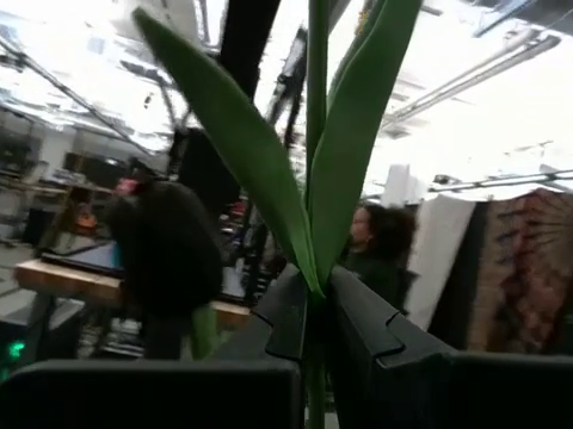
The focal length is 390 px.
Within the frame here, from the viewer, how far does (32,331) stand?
124.0 cm

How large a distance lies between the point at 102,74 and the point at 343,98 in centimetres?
551.0

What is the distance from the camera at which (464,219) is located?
3211 mm

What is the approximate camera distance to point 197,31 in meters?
3.693

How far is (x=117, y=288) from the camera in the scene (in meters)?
1.253

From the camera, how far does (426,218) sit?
136.93 inches

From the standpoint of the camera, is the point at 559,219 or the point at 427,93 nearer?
the point at 559,219

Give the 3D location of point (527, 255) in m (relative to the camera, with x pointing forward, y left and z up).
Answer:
(2.487, -1.540, -0.264)

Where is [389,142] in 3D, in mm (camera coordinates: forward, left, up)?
(4653, -1231, 863)

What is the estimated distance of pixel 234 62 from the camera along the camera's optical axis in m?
0.320

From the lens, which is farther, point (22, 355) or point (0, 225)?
point (0, 225)

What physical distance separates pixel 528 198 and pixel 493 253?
0.459m

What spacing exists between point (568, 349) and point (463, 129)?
4172 mm

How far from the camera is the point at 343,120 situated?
0.102 meters

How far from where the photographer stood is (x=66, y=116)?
15.923 ft

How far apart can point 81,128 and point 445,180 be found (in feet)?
14.783

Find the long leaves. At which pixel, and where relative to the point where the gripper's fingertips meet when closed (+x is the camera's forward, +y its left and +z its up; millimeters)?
[349,132], offset (-7, -8, 41)

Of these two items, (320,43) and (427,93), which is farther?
(427,93)
